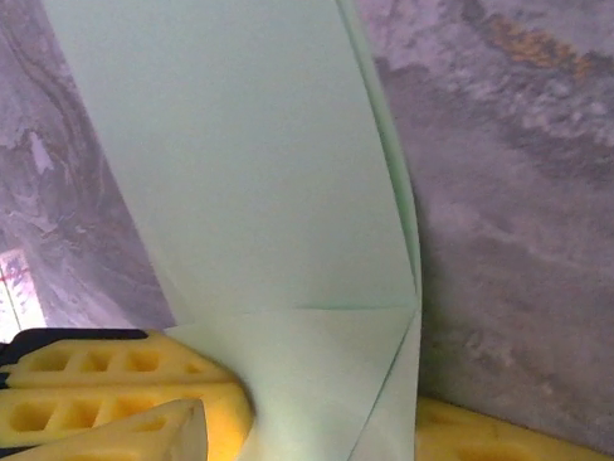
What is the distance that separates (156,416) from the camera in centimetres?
8.2

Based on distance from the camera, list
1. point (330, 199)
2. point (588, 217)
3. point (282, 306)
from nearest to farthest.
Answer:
point (588, 217) < point (330, 199) < point (282, 306)

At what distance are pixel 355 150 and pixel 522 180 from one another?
0.091 ft

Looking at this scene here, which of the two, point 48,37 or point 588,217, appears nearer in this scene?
point 588,217

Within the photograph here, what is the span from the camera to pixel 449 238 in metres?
0.08

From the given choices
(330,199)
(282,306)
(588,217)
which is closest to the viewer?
(588,217)

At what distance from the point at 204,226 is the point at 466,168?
2.89 inches

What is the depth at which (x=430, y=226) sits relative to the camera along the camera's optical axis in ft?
0.25

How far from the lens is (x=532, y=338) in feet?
0.23

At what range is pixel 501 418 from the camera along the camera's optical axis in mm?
79

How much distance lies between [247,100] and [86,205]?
0.358 feet

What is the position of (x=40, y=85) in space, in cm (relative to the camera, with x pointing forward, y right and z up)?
(17.4, -9.7, 5.3)

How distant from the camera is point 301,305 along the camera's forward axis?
107mm

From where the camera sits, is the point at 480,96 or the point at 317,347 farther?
the point at 317,347

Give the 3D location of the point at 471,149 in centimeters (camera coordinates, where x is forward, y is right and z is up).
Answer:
(6.9, 2.3, 1.1)

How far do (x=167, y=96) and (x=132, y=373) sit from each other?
0.07m

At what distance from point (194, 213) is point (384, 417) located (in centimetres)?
6.7

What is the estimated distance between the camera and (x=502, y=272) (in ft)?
0.23

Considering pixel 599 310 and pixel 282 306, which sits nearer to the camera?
pixel 599 310

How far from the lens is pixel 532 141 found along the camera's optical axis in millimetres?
63

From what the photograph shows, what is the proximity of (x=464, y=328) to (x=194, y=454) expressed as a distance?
0.166 ft

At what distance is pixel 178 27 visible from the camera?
0.11 meters

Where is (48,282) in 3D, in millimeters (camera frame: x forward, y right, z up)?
(255, -137, -28)
